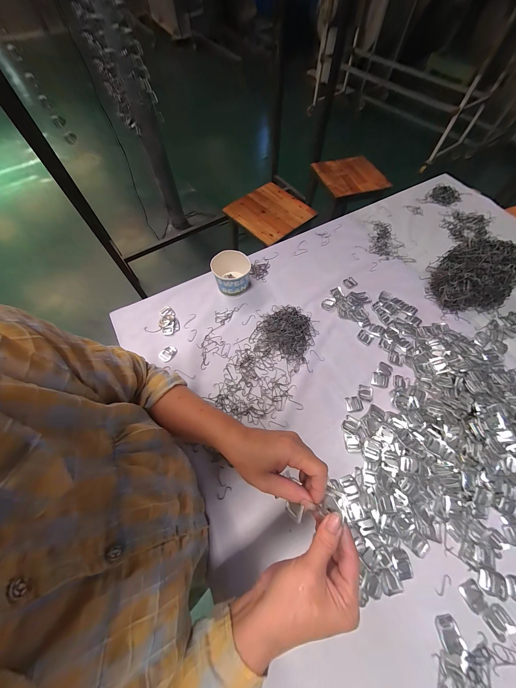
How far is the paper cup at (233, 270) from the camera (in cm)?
58.0
